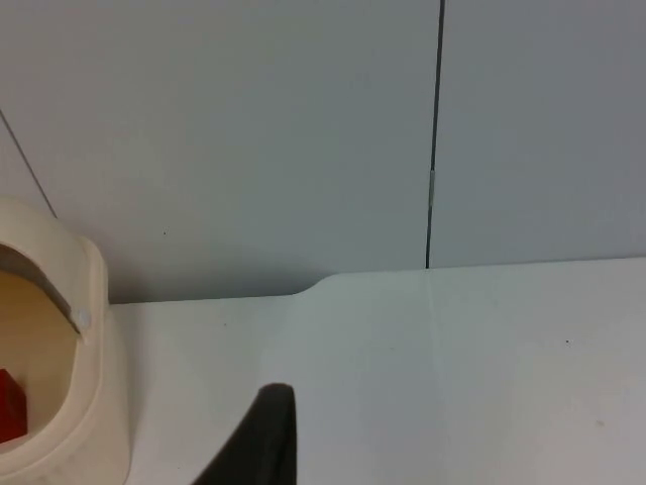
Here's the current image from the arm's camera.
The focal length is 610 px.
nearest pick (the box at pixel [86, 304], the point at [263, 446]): point at [263, 446]
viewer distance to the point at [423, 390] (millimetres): 607
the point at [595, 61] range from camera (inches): 20.9
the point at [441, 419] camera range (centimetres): 58.2
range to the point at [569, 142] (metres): 0.594
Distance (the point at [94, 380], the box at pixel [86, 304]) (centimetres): 7.2
